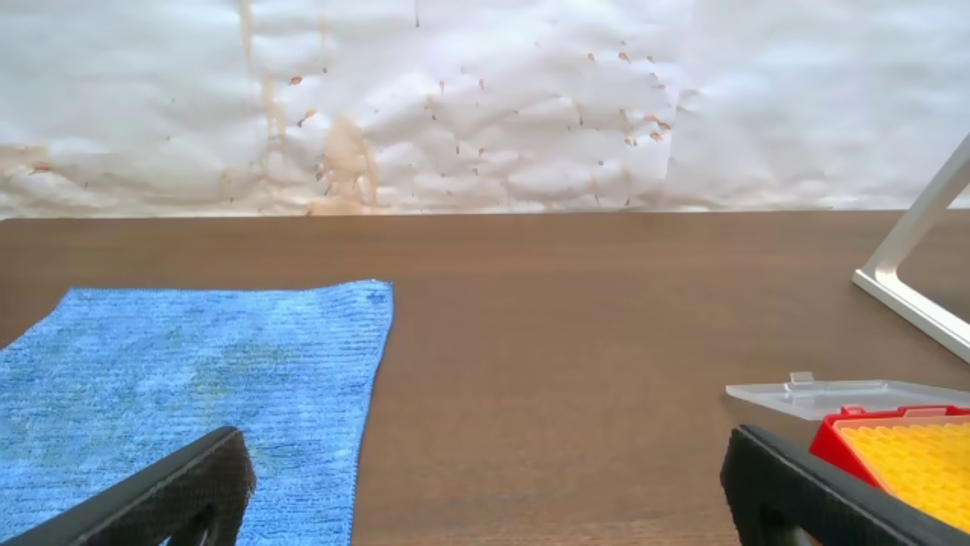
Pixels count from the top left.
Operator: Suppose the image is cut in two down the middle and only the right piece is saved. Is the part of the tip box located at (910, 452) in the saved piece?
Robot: yes
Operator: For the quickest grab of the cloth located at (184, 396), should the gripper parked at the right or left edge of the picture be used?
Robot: left
